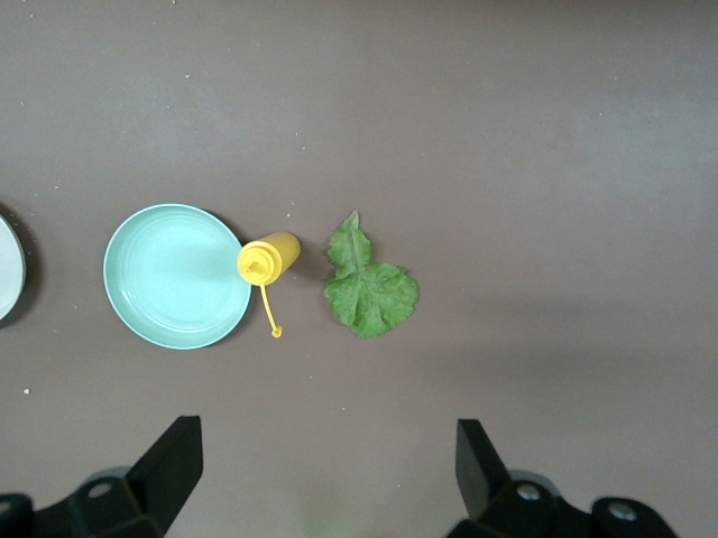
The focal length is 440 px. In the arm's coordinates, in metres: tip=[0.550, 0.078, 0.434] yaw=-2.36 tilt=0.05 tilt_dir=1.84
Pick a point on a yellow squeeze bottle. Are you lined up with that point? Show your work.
Yellow squeeze bottle: at (267, 258)
Where the gripper would land: (358, 265)
Offset right in the picture: about -0.089 m
Offset up in the picture: about 0.028 m
Picture right, in the arm's axes = (cos(yaw), sin(yaw)) = (cos(-2.36), sin(-2.36)) = (-0.710, -0.704)
Picture up, in the arm's axes = (-sin(yaw), cos(yaw)) = (0.704, -0.710)
Move = offset right * picture right + offset up * picture up = -0.089 * (-0.710, -0.704) + 0.028 * (0.704, -0.710) = (0.083, 0.043) m
Goal = tip + move = (0.550, 0.078) + (0.083, 0.043) = (0.633, 0.121) m
Distance to move = sqrt(0.083^2 + 0.043^2) = 0.093 m
Lined up (within 0.02 m)? 0.093 >= 0.02, so no
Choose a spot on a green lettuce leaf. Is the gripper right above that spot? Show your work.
Green lettuce leaf: at (369, 286)
Where the gripper would land: (358, 265)
Offset right in the picture: about 0.015 m
Offset up in the picture: about -0.029 m
Picture right, in the arm's axes = (cos(yaw), sin(yaw)) = (cos(-2.36), sin(-2.36)) = (-0.710, -0.704)
Picture up, in the arm's axes = (-sin(yaw), cos(yaw)) = (0.704, -0.710)
Move = offset right * picture right + offset up * picture up = 0.015 * (-0.710, -0.704) + (-0.029) * (0.704, -0.710) = (-0.031, 0.010) m
Goal = tip + move = (0.550, 0.078) + (-0.031, 0.010) = (0.519, 0.088) m
Distance to move = sqrt((-0.031)^2 + 0.010^2) = 0.033 m
Lined up (within 0.02 m)? 0.033 >= 0.02, so no
